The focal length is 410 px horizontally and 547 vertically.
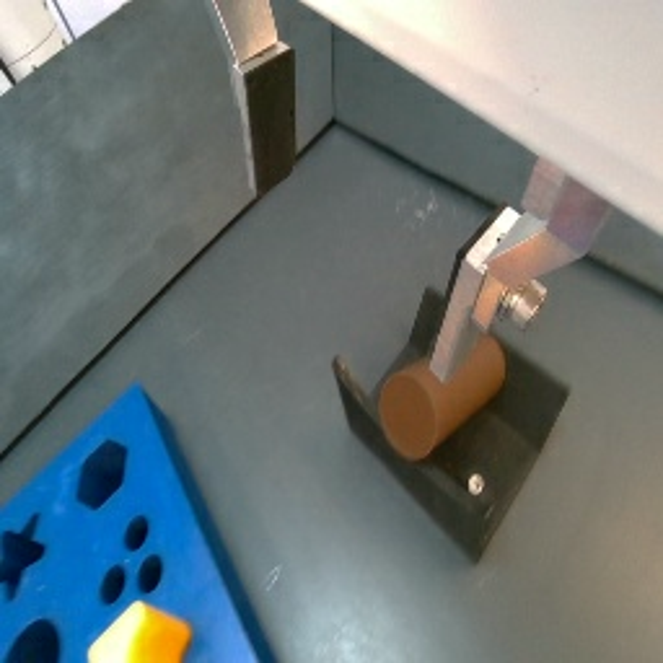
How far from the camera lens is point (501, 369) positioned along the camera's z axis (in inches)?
11.43

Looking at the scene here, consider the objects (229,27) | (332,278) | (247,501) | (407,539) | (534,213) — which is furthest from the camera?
(332,278)

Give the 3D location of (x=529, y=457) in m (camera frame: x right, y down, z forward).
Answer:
(0.146, 0.065, 0.286)

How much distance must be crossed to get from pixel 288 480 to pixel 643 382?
0.901 ft

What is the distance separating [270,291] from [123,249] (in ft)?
0.547

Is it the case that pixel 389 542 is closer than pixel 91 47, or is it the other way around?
pixel 389 542

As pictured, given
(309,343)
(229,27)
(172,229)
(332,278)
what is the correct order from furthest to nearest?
(172,229) → (332,278) → (309,343) → (229,27)

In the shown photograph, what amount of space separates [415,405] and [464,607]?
11.1 cm

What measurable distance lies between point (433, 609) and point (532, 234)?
0.759 feet

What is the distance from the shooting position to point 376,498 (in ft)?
0.996

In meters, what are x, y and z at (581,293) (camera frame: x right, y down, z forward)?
(0.220, -0.026, 0.344)

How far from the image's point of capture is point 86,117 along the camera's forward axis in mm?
425

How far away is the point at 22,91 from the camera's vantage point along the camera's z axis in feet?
1.327

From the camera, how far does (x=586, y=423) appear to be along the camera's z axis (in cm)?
29.5

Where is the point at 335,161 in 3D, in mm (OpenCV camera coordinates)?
(14, -160, 501)

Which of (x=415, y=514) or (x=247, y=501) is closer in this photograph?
(x=415, y=514)

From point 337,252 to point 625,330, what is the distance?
258 millimetres

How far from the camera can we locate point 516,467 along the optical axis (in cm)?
28.5

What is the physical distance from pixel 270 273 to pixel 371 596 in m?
0.261

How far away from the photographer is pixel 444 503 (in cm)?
25.0

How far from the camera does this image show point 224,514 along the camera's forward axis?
325mm

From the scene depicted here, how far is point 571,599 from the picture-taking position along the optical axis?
0.249 metres

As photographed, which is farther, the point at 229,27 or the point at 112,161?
the point at 112,161
